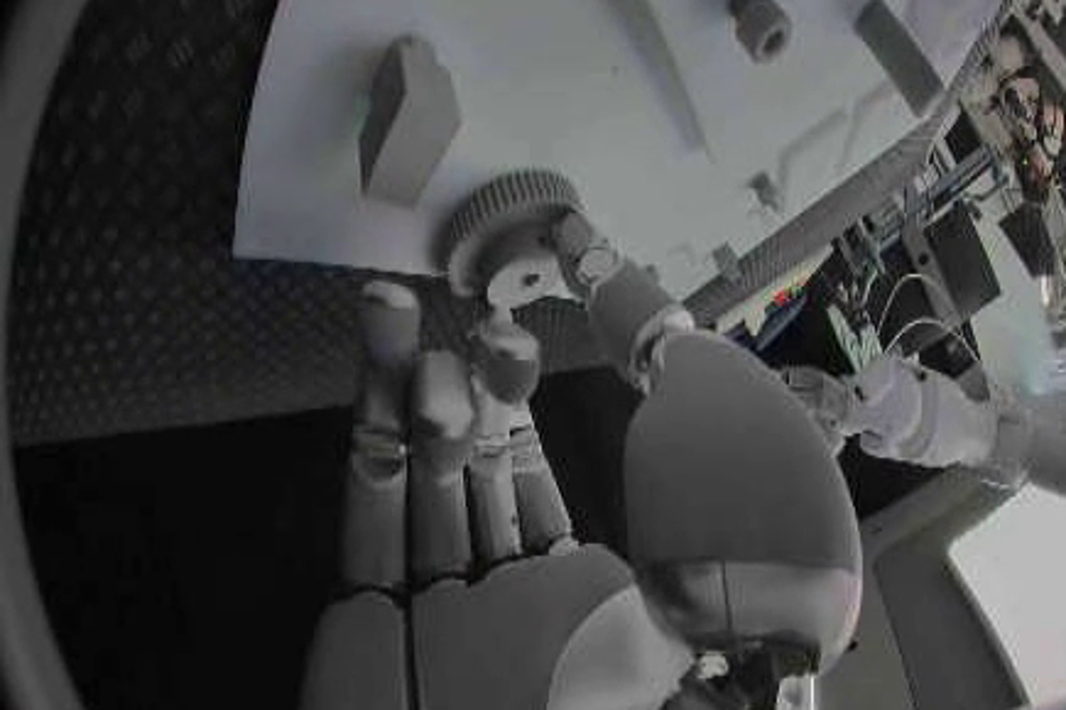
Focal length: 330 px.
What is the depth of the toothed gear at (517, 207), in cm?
11.0
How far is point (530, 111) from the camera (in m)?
0.085
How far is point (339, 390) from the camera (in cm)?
16.8
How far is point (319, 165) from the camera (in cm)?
6.2
